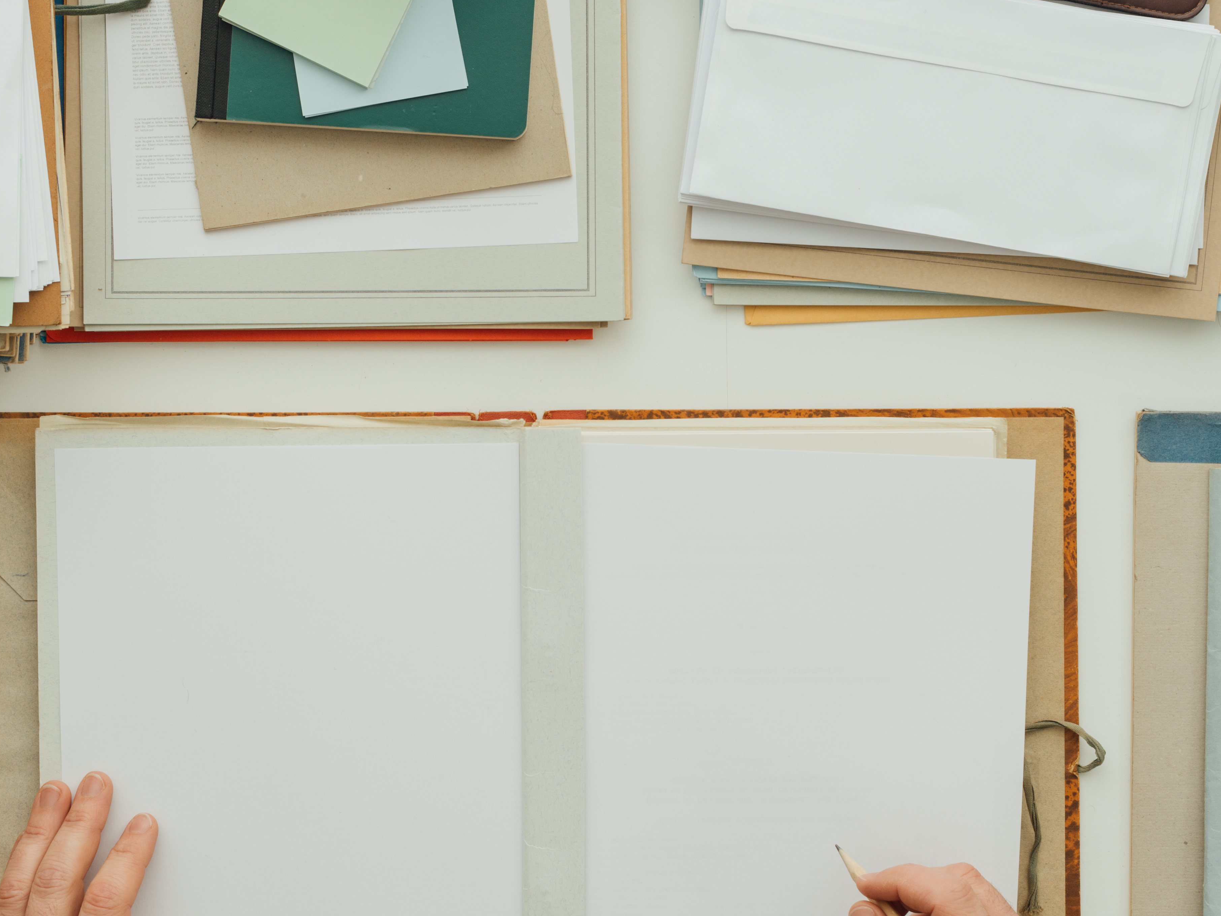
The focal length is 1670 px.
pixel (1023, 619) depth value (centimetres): 72.6
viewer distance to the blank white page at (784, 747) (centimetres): 72.6
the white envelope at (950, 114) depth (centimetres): 70.9
